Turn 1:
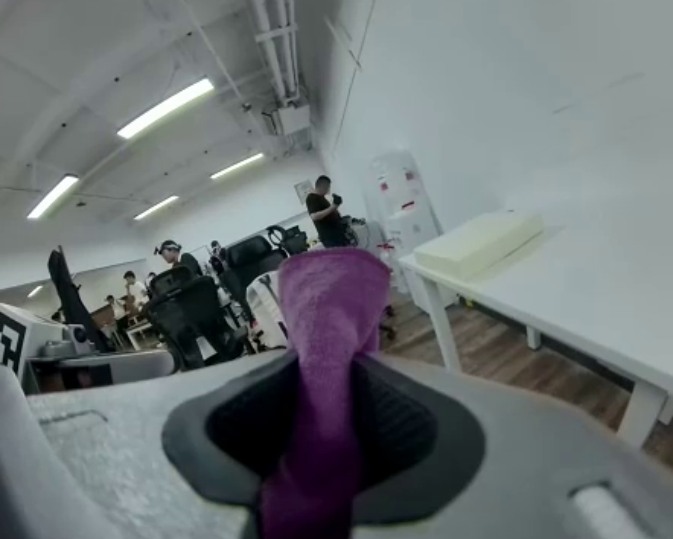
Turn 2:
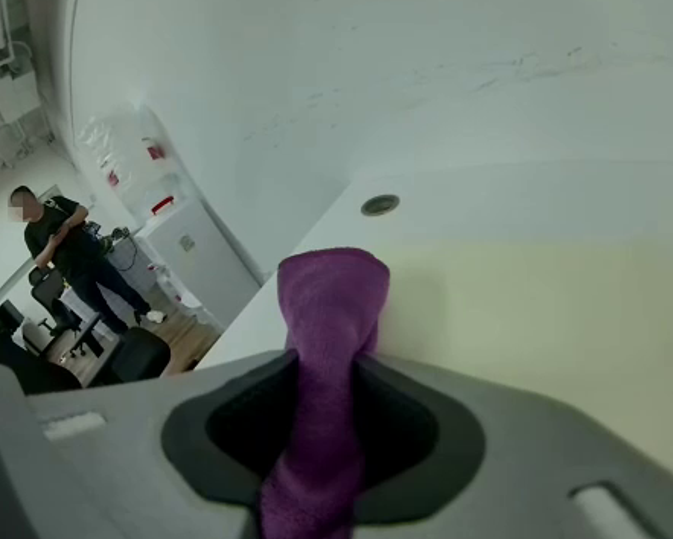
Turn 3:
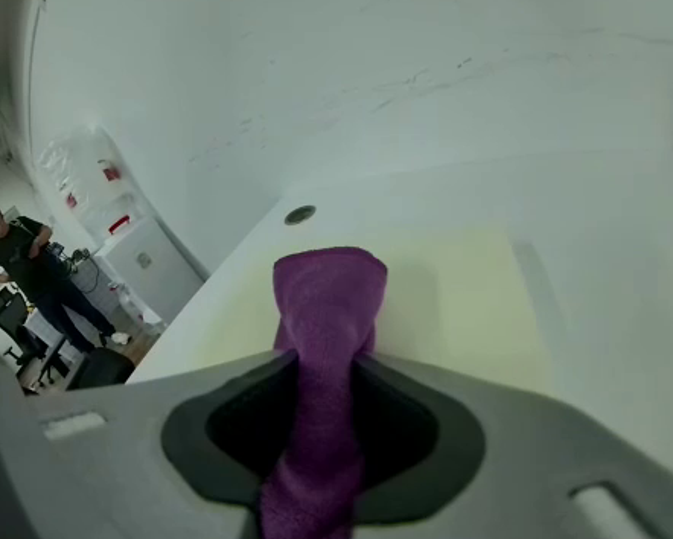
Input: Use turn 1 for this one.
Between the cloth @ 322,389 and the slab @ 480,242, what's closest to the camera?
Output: Out of the cloth @ 322,389 and the slab @ 480,242, closest to the camera is the cloth.
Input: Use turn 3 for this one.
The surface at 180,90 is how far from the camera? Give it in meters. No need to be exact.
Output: The range from the camera to the surface at 180,90 is 0.4 meters.
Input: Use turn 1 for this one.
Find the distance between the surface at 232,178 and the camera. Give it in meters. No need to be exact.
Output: From the look of it, the surface at 232,178 is 4.6 meters from the camera.
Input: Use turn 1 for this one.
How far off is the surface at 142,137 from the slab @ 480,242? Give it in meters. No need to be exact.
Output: A straight line from the slab @ 480,242 to the surface at 142,137 would be 4.6 meters long.
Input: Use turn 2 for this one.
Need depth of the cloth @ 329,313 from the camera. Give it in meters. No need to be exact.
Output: Measured from the camera, the cloth @ 329,313 is 0.1 meters away.
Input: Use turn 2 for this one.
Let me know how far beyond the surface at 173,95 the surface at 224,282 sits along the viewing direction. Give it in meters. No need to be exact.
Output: How much farther the surface at 224,282 is than the surface at 173,95 from the camera: 0.5 meters.
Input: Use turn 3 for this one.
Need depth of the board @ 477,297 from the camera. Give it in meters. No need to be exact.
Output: From the lens, the board @ 477,297 is about 0.2 meters away.
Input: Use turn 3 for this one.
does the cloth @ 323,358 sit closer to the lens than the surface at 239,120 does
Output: yes
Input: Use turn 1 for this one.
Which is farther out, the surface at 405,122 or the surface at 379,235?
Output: In terms of distance to the camera, between the surface at 405,122 and the surface at 379,235 the larger belongs to the surface at 379,235.
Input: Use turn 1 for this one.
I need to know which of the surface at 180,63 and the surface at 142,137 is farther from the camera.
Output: Seen from the camera, of the surface at 180,63 and the surface at 142,137 the further one is the surface at 142,137.
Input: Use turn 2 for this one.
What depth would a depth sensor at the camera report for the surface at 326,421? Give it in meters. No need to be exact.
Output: The surface at 326,421 lies at roughly 0.1 meters from the camera.
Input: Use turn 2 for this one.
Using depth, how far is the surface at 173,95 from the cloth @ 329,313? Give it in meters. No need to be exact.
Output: Between the surface at 173,95 and the cloth @ 329,313, the distance is 0.9 meters.
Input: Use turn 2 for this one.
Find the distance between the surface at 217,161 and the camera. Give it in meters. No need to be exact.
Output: The depth of the surface at 217,161 is 0.7 meters.
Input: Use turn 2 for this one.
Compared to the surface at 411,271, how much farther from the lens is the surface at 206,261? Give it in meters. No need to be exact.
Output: The surface at 206,261 is farther from the camera than the surface at 411,271 by 0.7 meters.
